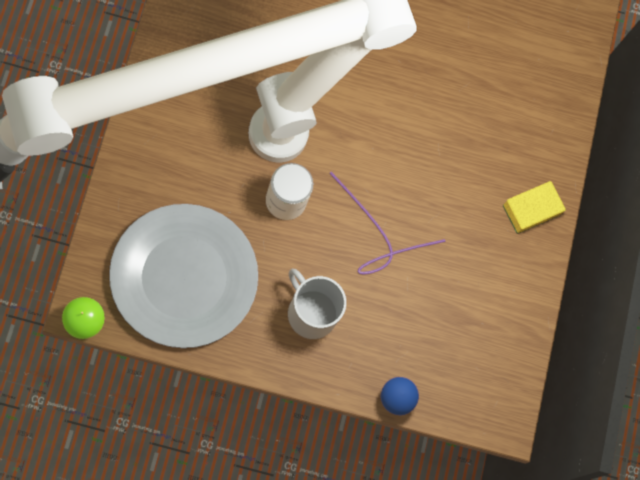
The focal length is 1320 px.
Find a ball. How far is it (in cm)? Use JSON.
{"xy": [399, 396], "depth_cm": 227.3}
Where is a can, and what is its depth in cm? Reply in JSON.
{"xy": [289, 191], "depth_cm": 229.9}
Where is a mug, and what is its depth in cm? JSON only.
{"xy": [315, 305], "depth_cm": 236.0}
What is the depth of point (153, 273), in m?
2.338
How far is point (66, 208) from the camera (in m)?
3.080
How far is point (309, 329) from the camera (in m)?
2.279
